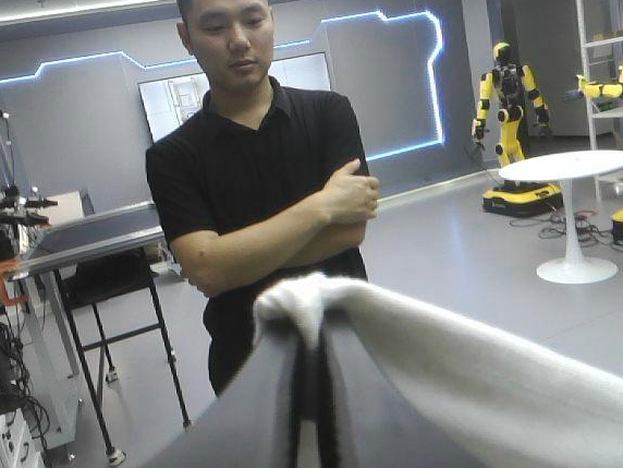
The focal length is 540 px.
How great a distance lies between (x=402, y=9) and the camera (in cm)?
543.8

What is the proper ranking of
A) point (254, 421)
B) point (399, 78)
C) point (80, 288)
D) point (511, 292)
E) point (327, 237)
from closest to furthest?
point (254, 421), point (327, 237), point (80, 288), point (511, 292), point (399, 78)

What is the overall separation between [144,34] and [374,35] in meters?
2.234

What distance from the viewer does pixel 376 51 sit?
212.93 inches

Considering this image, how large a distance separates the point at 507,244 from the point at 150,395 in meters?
2.985

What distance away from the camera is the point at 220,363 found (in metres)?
1.124

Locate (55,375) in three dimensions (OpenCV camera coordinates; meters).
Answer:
(-1.424, 0.784, 3.059)

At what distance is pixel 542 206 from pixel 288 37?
289.4 centimetres

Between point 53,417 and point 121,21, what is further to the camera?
point 121,21

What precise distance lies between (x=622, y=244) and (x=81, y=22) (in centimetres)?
477.6

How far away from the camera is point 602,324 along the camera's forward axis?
120.28 inches

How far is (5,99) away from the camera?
15.186ft

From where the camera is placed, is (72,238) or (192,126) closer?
(192,126)

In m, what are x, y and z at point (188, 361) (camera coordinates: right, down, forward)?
(-0.856, 0.889, 3.827)

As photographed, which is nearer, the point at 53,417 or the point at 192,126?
the point at 192,126

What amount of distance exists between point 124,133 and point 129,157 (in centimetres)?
22.2

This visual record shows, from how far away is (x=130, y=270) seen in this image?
2699 mm

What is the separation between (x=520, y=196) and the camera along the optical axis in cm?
511.5

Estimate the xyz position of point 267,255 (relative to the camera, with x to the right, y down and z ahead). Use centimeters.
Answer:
(-7.9, 3.9, 96.5)

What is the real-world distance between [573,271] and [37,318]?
338.3cm

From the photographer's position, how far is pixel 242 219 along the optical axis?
103.3 centimetres

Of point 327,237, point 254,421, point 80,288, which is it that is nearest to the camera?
point 254,421

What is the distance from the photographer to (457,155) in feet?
19.066
